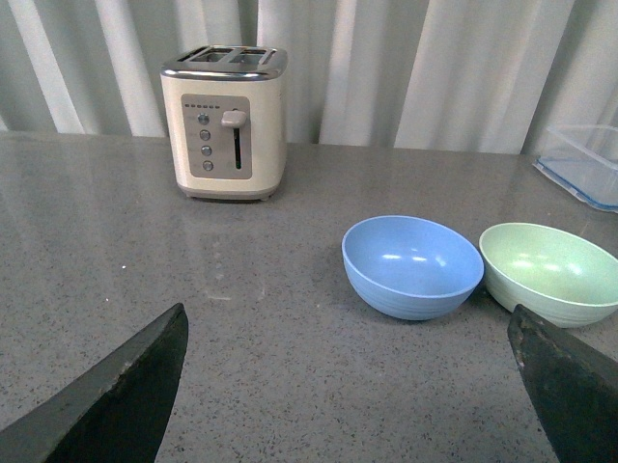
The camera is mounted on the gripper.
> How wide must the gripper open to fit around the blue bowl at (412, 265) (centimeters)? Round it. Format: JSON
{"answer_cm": 13}
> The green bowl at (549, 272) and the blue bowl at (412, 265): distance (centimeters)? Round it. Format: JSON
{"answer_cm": 15}
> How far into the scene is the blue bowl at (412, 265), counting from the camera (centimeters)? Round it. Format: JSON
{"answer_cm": 41}
